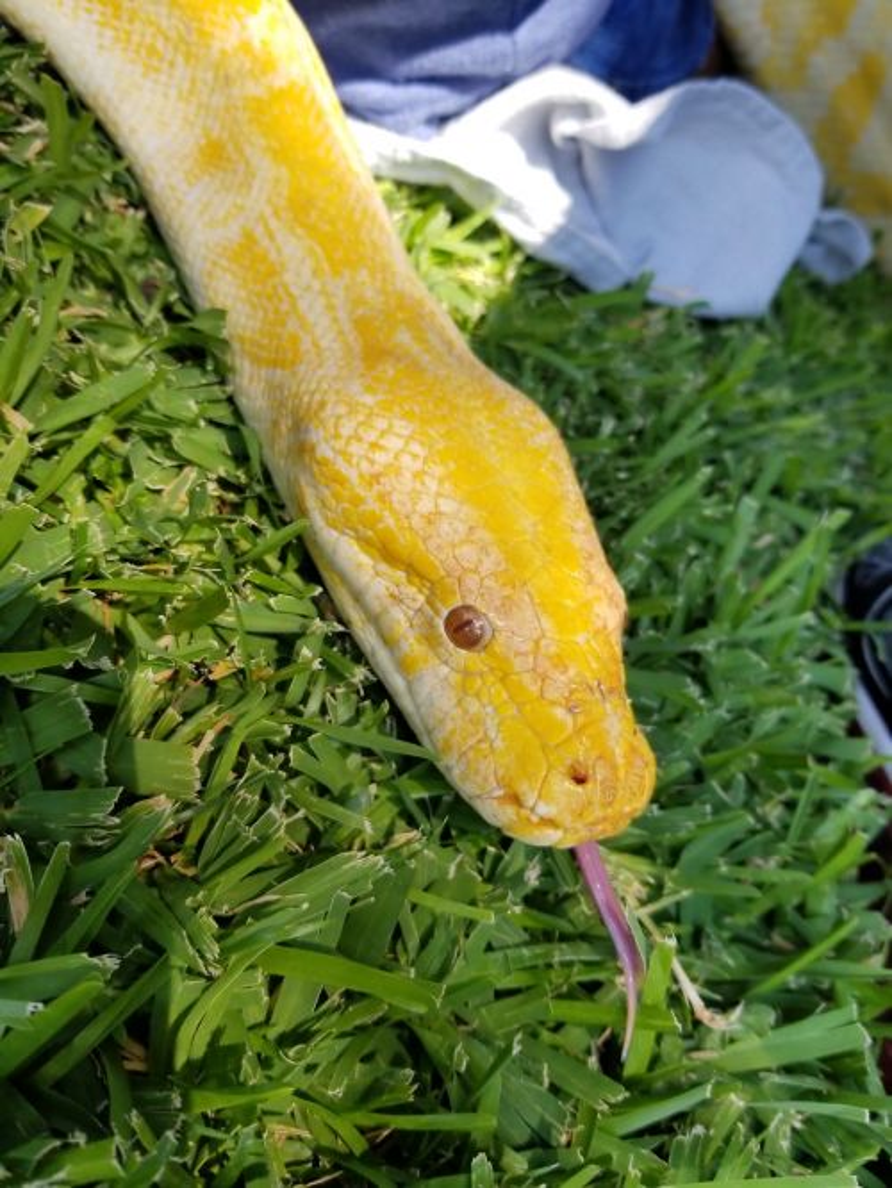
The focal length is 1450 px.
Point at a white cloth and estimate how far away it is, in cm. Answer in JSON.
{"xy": [641, 188], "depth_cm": 68.9}
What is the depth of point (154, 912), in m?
0.388
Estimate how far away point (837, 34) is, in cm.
77.9
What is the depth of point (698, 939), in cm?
50.0
